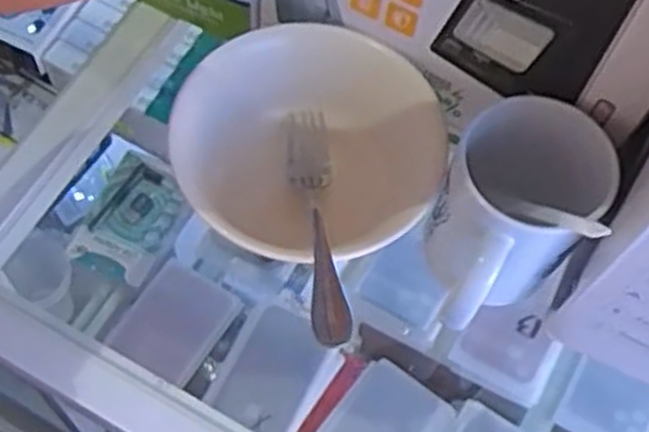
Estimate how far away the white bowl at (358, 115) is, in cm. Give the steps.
Endpoints: (168, 143), (447, 143)
Actual size ≈ 16.8 cm
Apparent size = 447 - 168 = 279 px
Focal length ≈ 810 px
Depth = focal length · actual size / apparent size = 810 · 16.8 / 279 = 48.8 cm
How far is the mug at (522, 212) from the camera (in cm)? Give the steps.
Endpoints: (513, 96), (513, 303)
Actual size ≈ 11.5 cm
Apparent size = 303 - 96 = 207 px
Depth = focal length · actual size / apparent size = 810 · 11.5 / 207 = 45.0 cm
